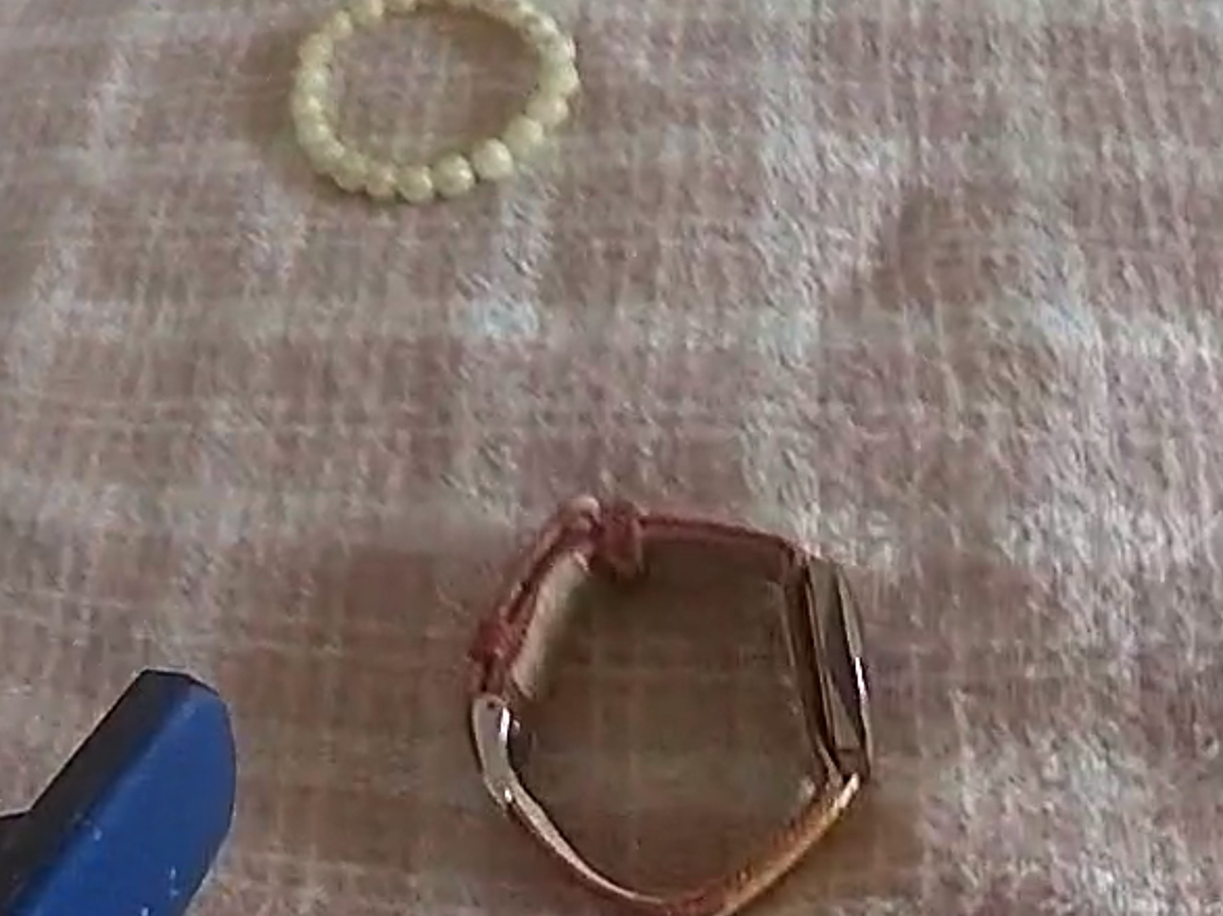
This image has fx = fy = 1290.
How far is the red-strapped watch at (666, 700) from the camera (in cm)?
18.1
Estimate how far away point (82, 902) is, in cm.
7.8
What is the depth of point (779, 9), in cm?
26.4
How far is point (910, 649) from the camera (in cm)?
18.8
